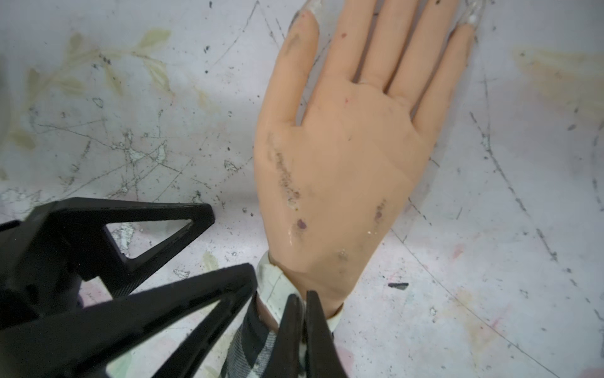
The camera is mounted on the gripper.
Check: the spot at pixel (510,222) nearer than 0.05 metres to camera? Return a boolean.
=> False
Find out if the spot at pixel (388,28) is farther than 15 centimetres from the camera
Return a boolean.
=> False
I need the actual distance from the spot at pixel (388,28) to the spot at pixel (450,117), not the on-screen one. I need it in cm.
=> Roughly 5.8 centimetres.
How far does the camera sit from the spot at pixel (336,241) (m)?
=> Roughly 0.100 metres.
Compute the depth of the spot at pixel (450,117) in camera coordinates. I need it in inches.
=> Roughly 4.8 inches.
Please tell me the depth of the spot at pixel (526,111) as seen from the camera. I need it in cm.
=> Roughly 11.3 centimetres.
